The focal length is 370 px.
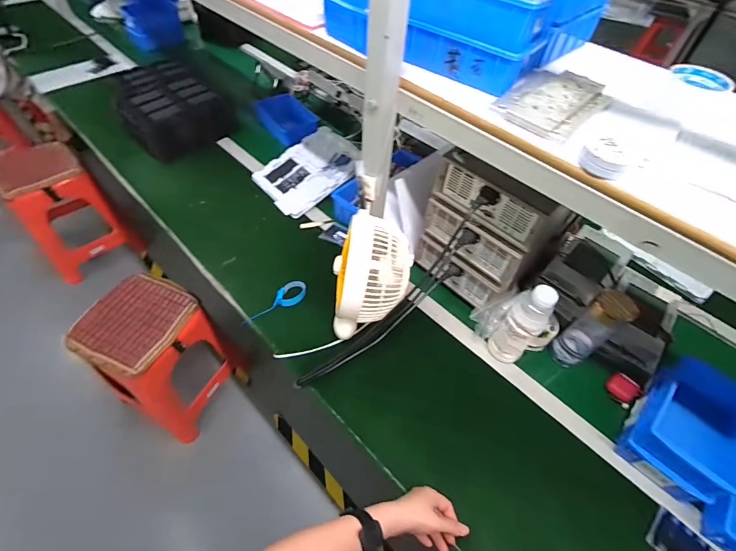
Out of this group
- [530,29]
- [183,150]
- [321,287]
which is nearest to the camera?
[530,29]

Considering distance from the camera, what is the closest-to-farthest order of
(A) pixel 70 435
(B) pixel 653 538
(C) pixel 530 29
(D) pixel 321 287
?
(C) pixel 530 29, (B) pixel 653 538, (D) pixel 321 287, (A) pixel 70 435

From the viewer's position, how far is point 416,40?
59.2 cm

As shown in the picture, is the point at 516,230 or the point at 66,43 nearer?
the point at 516,230

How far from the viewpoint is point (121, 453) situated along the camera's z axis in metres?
1.62

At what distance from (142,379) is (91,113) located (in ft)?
3.27

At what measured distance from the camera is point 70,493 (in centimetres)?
158.5

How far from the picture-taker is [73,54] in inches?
63.42

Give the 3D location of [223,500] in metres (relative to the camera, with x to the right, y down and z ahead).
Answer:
(-0.713, 1.113, 1.832)

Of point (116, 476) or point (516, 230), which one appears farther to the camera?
point (116, 476)

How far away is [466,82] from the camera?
22.96 inches

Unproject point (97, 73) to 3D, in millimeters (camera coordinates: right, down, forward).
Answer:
(-1042, -781, 1432)

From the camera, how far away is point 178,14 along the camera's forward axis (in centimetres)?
167.3

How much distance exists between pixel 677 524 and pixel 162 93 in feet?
5.36

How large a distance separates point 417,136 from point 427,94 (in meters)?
0.59

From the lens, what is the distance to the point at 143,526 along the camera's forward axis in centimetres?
171.6

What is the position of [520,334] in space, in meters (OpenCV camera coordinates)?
(0.293, 0.114, 0.716)

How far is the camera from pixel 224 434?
1.87 meters

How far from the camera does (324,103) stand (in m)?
1.39

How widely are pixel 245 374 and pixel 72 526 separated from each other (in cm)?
102.4

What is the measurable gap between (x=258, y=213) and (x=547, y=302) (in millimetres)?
755

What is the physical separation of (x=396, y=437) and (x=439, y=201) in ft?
1.55

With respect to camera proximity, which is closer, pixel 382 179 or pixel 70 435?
pixel 382 179
